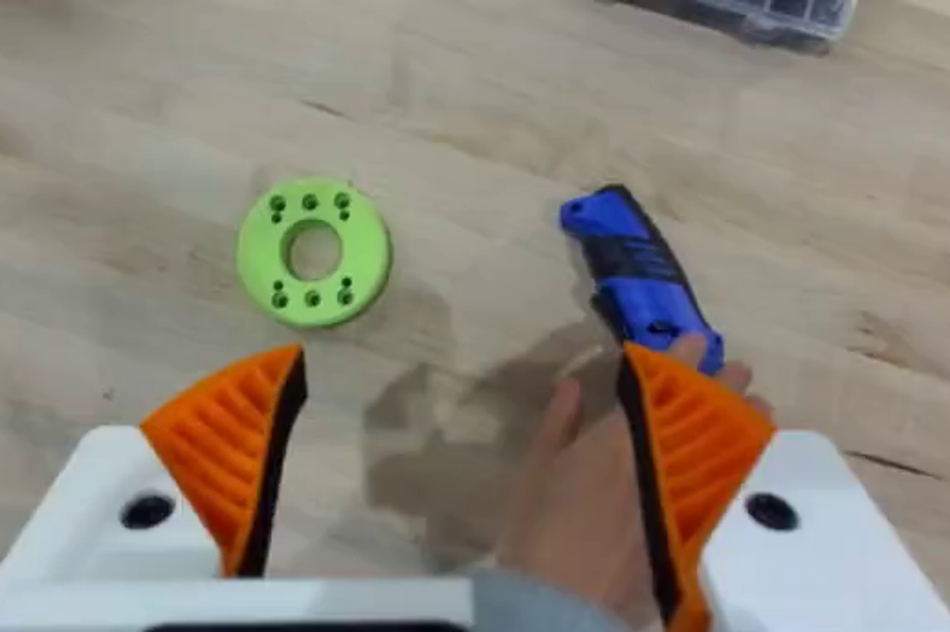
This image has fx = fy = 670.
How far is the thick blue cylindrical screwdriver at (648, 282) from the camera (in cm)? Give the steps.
Real span: about 4.8 cm
Edge pixels: (599, 310), (679, 266)
Apparent span = sqrt((679 - 599)^2 + (310 - 266)^2) = 91 px
Distance from the camera = focal length * real span / apparent span = 670 * 4.8 / 91 = 35.3 cm
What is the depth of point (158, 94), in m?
0.386
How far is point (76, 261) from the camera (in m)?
0.392
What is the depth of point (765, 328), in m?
0.419
